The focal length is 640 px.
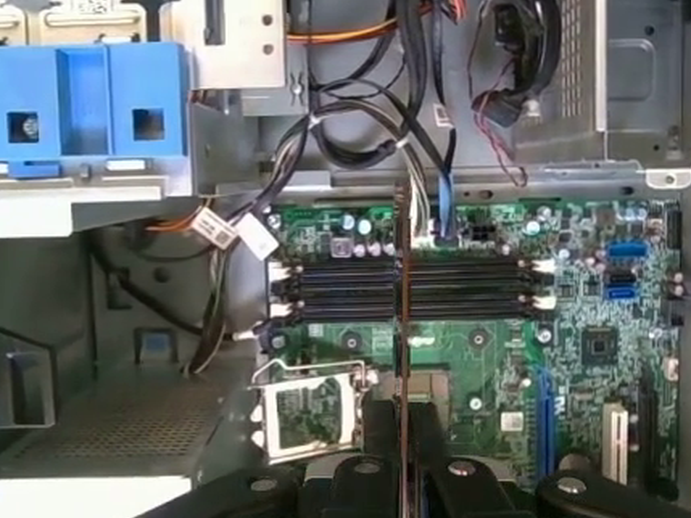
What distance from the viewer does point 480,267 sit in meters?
0.365

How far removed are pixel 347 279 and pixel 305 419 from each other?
9.1 centimetres

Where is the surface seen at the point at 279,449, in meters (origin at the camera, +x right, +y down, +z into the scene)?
(-0.038, 0.110, 0.374)

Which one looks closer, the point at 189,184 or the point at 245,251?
the point at 189,184

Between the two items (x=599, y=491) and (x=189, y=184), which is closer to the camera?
(x=599, y=491)

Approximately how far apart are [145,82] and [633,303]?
11.80 inches

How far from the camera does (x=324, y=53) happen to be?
0.358 m

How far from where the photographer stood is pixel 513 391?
15.07 inches

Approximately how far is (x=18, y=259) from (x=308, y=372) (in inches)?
6.60

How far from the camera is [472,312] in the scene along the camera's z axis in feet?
1.214

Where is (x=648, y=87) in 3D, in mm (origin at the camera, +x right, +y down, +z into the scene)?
(180, -102, 368)

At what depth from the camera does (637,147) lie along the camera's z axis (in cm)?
37.3

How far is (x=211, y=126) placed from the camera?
0.830 feet

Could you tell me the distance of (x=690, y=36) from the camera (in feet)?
1.158

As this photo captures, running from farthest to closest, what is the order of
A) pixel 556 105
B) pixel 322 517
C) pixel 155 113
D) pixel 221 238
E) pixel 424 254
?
pixel 424 254
pixel 221 238
pixel 556 105
pixel 155 113
pixel 322 517

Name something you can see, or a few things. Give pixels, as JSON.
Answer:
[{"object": "ram", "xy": [405, 314]}]

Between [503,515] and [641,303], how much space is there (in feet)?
1.042

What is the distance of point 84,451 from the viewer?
267 mm
